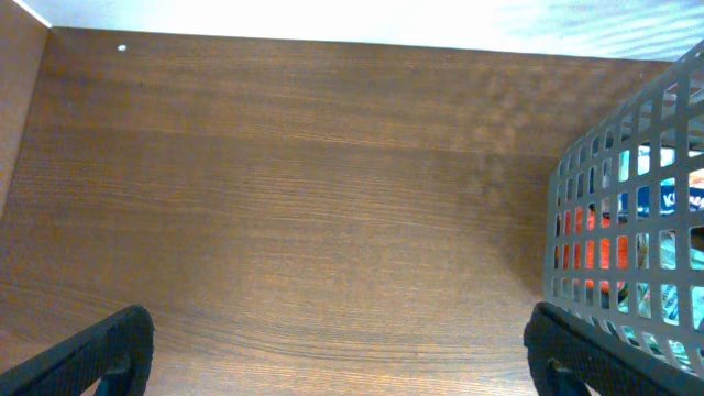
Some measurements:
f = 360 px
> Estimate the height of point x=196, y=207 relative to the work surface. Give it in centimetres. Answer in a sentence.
It's 0.0 cm up.
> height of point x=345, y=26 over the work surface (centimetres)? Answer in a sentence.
Its height is 3.2 cm.
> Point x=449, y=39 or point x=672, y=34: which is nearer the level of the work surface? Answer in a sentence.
It's point x=449, y=39.
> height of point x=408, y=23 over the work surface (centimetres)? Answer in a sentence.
It's 4.6 cm up.
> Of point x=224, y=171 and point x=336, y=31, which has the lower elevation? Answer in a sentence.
It's point x=224, y=171.
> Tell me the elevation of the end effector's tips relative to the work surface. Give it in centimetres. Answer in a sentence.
The drop is 34.8 cm.
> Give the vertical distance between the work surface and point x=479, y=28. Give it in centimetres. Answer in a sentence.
It's 4.4 cm up.
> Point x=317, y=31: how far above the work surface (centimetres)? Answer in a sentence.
Its height is 1.9 cm.
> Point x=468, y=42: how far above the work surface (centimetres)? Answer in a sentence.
It's 1.5 cm up.
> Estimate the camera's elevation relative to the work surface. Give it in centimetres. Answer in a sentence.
The camera is at 44.8 cm.
